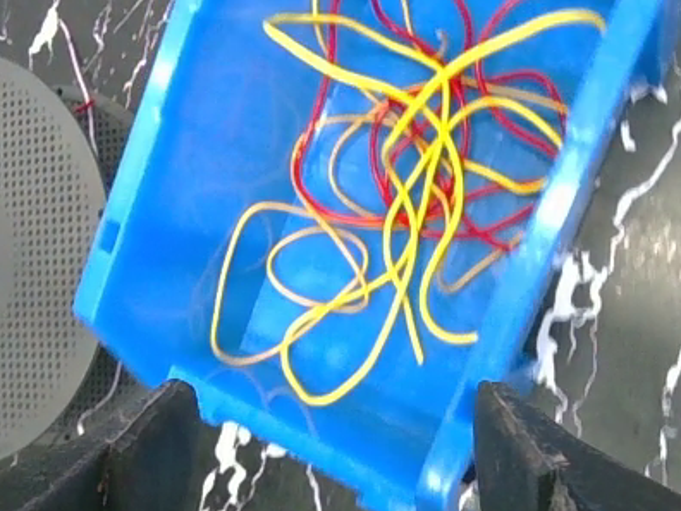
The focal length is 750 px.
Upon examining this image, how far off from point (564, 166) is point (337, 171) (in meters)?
0.16

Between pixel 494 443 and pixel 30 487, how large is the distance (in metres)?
0.07

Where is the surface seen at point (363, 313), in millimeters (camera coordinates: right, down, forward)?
(11, 27, 343)

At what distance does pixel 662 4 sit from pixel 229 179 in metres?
0.17

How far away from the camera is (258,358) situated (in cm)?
35.0

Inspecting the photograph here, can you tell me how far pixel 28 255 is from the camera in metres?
0.34

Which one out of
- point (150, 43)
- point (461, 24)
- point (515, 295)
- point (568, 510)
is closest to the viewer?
point (568, 510)

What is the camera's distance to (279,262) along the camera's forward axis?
14.20 inches

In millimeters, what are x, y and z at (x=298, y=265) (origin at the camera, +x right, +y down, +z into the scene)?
(-20, 5, 357)

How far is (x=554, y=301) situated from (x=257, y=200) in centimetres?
13.7

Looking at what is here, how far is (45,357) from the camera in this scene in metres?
0.34

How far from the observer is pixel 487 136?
326mm

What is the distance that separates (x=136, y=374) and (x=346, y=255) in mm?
103

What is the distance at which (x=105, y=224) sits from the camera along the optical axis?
0.27 metres

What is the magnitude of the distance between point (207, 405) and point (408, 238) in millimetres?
115

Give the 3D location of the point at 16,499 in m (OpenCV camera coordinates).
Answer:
(-0.036, 0.028, 0.083)

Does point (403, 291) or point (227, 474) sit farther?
point (227, 474)

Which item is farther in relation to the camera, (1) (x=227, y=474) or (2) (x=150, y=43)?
(2) (x=150, y=43)

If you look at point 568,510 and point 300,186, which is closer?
point 568,510

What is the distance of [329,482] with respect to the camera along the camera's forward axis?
35.0 cm

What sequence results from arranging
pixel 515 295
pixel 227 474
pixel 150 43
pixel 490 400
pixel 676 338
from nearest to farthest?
pixel 490 400, pixel 515 295, pixel 676 338, pixel 227 474, pixel 150 43

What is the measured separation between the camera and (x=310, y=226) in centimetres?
35.6

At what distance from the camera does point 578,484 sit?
0.278 ft
